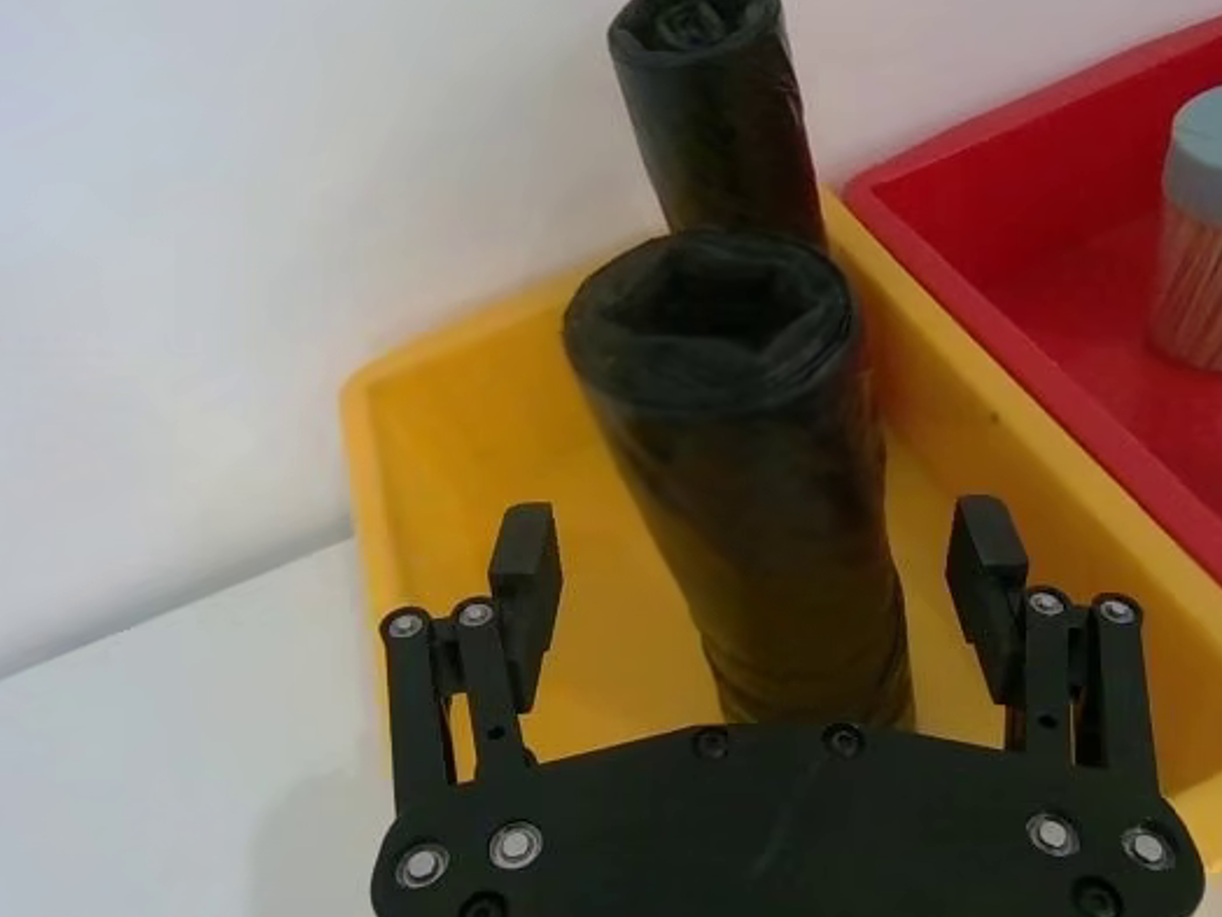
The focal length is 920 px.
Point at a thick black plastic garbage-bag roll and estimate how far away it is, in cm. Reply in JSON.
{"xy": [740, 446], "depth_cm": 13.8}
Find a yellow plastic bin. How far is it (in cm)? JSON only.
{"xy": [451, 470], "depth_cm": 34.7}
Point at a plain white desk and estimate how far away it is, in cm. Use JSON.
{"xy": [145, 820], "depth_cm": 30.4}
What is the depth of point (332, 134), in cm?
28.4
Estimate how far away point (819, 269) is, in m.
0.145
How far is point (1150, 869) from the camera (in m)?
0.101
